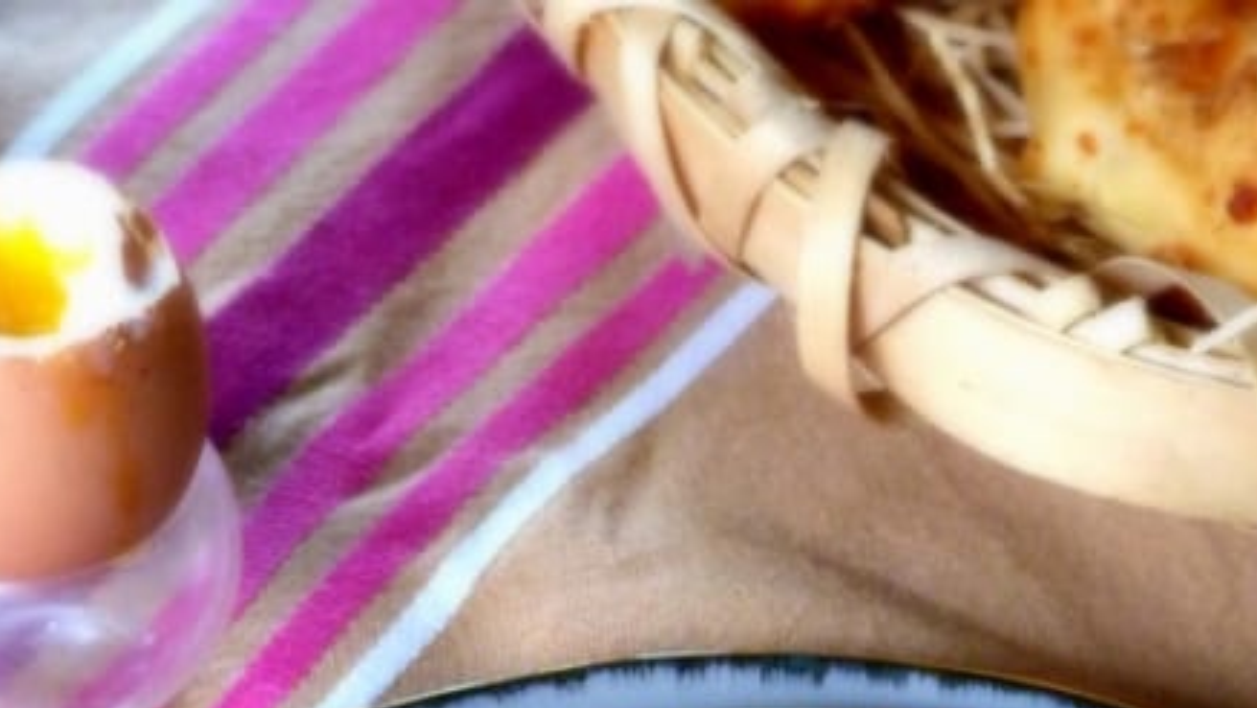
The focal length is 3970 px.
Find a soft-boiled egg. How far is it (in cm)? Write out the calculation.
Position in the image: (15, 372)
Endpoints: (10, 162), (24, 579)
Span in pixels = √((24 - 10)² + (579 - 162)²) = 417 px
True span ≈ 5.0 cm
Distance = focal length × true span / span in pixels = 3970 × 5.0 / 417 = 47.6 cm
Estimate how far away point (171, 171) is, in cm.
55.2
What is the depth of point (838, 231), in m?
0.445
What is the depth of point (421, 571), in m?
0.494
